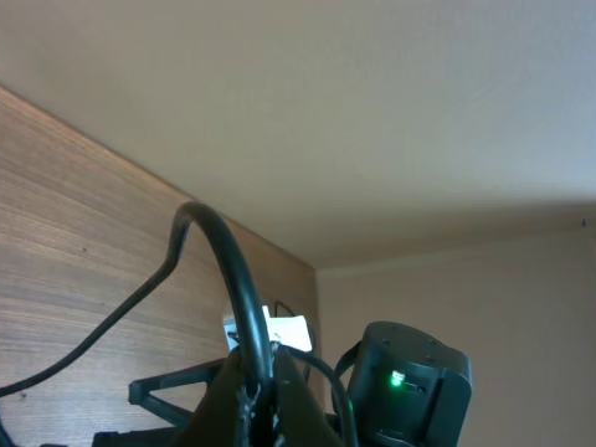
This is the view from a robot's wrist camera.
<question>distance from camera to the point at column 468, row 200? Give it in centimeters. A rough figure will do. Return JSON.</question>
<answer>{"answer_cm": 79}</answer>
<question>How far does the point at column 25, row 76 lie from the point of view of this shot? Give it in centimeters. A rough figure will do. Return JSON.</question>
<answer>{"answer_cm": 42}</answer>
<question>Measure the straight-line distance from the point at column 235, row 70 to the point at column 117, row 347. Give it in centimeters. A rough figure will do. Return JSON.</question>
<answer>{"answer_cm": 37}</answer>
<question>What's the distance to the point at column 501, row 30 from the camera position? Give it in centimeters. A rough figure will do. Return JSON.</question>
<answer>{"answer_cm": 42}</answer>
<question>how far is the point at column 501, row 30 from the point at column 468, row 200 in real life
Give it in centimeters. A rough figure will do. Return JSON.</question>
<answer>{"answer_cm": 41}</answer>
<question>depth of the point at column 117, row 347
Give it in centimeters. A rough figure will do. Return JSON.</question>
<answer>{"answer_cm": 50}</answer>
<question>Let me know the depth of the point at column 235, row 70. Give it in centimeters. A rough figure will do. Return JSON.</question>
<answer>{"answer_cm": 44}</answer>
<question>What's the camera depth reading for the point at column 42, row 123? Give it in centimeters. A rough figure will do. Return JSON.</question>
<answer>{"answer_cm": 47}</answer>
